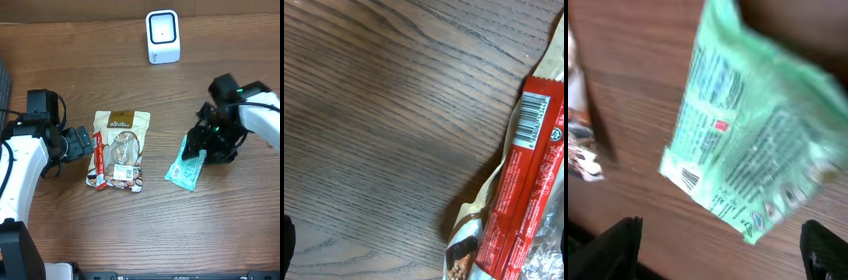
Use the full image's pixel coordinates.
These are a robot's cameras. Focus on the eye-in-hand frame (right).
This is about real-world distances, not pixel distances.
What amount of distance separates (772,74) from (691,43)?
0.055 metres

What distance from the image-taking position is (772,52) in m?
0.082

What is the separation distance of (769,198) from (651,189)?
0.135m

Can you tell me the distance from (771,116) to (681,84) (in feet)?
0.214

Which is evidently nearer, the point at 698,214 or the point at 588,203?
the point at 698,214

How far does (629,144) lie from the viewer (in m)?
0.202

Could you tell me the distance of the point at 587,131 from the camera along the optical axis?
19.8cm

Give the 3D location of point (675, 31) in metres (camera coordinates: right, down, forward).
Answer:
(-0.015, -0.053, 0.123)

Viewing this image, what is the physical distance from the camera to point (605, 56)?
0.161 meters

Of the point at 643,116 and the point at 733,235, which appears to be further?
the point at 733,235

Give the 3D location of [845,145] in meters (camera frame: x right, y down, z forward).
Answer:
(0.044, 0.002, 0.078)

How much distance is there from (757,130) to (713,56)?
3.3cm

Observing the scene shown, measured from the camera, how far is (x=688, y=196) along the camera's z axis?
0.198 metres

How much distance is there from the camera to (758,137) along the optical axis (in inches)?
3.95

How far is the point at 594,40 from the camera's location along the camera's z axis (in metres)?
0.159

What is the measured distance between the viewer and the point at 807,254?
8.6cm

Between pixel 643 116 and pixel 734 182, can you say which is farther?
pixel 643 116
